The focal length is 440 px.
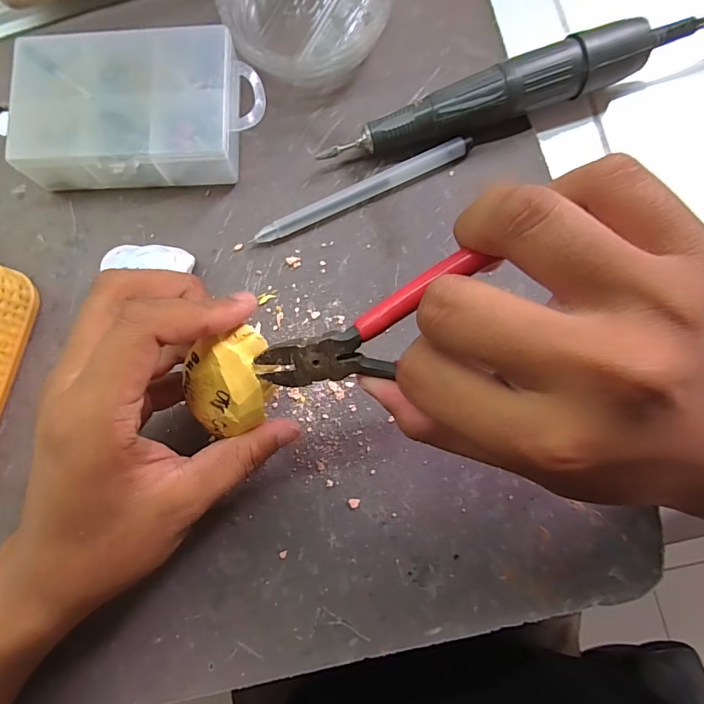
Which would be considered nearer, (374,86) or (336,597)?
(336,597)

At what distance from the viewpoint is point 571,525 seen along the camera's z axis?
0.229 metres

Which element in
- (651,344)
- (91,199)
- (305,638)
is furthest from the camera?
(91,199)

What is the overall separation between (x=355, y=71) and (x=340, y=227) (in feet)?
0.299

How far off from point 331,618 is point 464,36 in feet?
1.072

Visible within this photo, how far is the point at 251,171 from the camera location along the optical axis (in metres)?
0.256

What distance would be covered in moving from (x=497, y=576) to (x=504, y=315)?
164 mm

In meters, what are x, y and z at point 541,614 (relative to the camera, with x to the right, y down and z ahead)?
(0.093, 0.131, 0.221)

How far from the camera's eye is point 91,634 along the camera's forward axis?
216 millimetres

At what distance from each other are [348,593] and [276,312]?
0.503 ft

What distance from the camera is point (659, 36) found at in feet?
0.800

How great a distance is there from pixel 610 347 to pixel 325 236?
169 millimetres

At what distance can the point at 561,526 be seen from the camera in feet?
0.751

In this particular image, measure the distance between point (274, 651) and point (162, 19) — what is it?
0.381 metres

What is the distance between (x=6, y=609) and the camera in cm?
15.3

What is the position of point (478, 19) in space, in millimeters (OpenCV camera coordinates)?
(70, -187, 267)

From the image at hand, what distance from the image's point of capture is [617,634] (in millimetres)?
987

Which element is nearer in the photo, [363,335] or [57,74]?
[363,335]

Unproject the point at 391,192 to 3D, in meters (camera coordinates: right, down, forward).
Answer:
(0.021, -0.089, 0.256)

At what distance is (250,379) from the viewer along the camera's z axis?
0.176m

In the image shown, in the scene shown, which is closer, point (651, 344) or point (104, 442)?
point (651, 344)

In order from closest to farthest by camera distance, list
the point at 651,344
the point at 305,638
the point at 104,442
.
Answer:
the point at 651,344, the point at 104,442, the point at 305,638

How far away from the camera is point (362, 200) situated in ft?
0.829
